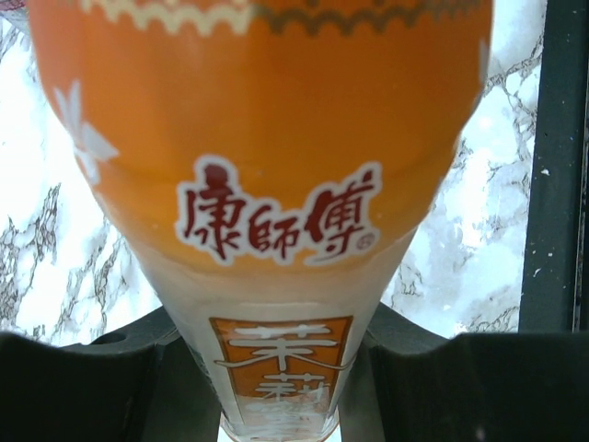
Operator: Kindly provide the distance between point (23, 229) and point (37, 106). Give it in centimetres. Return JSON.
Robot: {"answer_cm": 11.9}
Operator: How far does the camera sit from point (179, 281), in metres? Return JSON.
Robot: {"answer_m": 0.056}
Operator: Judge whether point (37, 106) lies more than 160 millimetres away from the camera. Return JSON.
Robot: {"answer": true}
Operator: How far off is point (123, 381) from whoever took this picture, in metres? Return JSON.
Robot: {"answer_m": 0.054}
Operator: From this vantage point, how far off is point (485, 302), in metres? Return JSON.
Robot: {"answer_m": 0.235}
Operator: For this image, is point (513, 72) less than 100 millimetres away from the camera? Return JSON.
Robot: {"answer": false}
